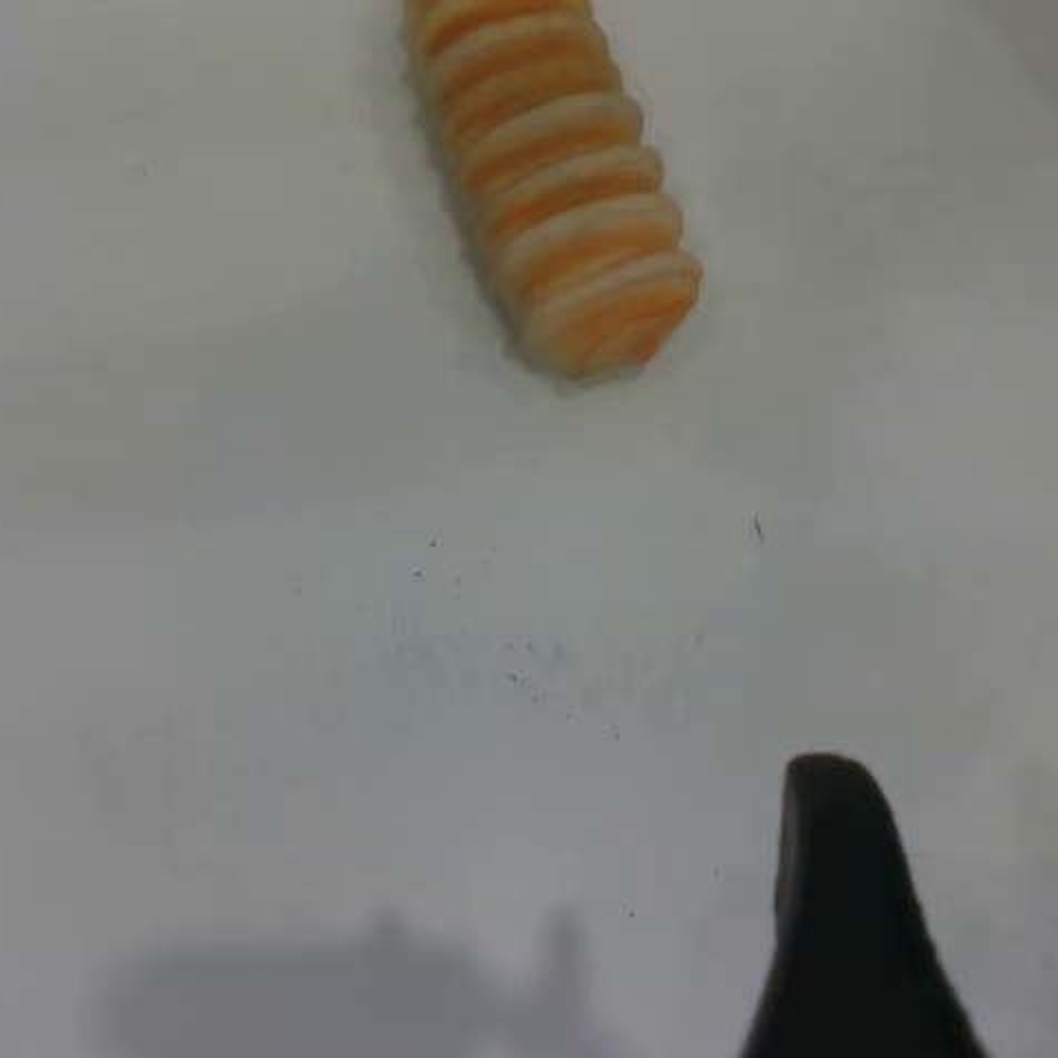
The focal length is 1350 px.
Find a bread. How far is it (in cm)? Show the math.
Pixel: (574, 221)
Edges: (462, 205), (640, 138)
Size in the image = √((640 - 462)² + (205 - 138)²) = 190 px
True size ≈ 5.9 cm
Distance = focal length · true size / size in the image = 1350 · 5.9 / 190 = 41.9 cm
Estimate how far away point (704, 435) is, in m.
0.433
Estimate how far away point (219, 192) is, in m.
0.431
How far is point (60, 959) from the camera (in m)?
0.360
